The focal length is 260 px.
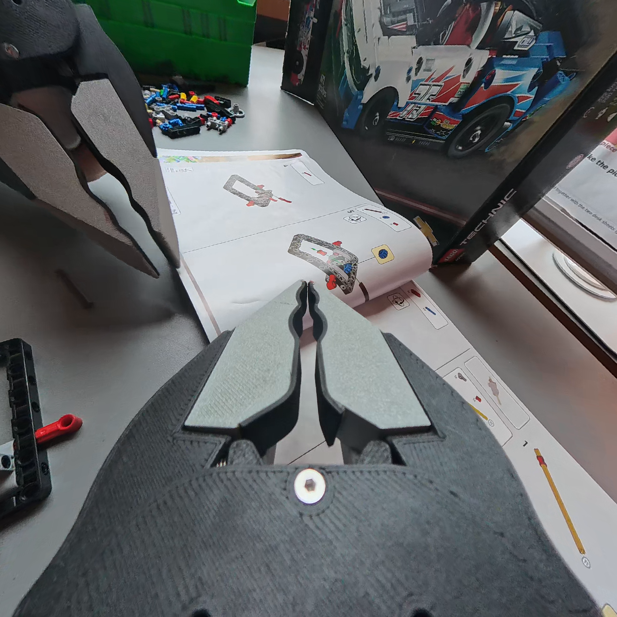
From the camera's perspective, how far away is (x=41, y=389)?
143mm

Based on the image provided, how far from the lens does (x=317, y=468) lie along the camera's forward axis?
0.05m

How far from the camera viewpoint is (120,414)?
144mm

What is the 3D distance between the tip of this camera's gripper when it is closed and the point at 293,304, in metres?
0.04

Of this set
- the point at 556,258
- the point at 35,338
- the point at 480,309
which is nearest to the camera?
the point at 35,338

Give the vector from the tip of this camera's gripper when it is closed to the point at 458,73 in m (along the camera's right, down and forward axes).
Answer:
(0.127, -0.184, 0.066)

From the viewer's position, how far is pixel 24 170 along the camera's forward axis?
12.5 centimetres

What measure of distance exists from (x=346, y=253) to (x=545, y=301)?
0.830 feet

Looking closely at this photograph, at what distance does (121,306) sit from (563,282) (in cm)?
45.2

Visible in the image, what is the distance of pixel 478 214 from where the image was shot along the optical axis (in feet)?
0.72

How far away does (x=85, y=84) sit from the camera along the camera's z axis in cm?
13.4

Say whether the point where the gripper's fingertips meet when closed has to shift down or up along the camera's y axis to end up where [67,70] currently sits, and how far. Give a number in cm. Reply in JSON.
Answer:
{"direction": "up", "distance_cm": 10.6}

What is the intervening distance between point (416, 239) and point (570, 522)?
0.21 m

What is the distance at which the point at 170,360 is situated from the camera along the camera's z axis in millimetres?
166

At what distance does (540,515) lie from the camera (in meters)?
0.16

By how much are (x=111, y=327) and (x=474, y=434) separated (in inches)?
7.91

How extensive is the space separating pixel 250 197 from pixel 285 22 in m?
0.59

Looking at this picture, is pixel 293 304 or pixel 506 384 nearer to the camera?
pixel 293 304

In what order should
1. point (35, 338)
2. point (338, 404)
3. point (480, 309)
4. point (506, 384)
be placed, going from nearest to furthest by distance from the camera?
point (338, 404)
point (35, 338)
point (506, 384)
point (480, 309)

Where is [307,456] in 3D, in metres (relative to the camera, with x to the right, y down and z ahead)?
(-0.001, 0.085, 0.148)

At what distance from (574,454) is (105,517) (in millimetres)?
280

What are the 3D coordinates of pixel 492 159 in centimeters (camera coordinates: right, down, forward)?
(14.4, -11.6, 20.2)

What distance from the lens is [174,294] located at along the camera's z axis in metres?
0.19

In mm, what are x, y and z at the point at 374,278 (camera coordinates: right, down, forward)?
(50, -23, 196)

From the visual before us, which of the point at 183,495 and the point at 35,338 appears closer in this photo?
the point at 183,495

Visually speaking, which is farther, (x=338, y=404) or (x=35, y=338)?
(x=35, y=338)

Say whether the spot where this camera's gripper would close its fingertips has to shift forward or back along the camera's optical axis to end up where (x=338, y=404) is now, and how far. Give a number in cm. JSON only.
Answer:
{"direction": "back", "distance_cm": 8.3}
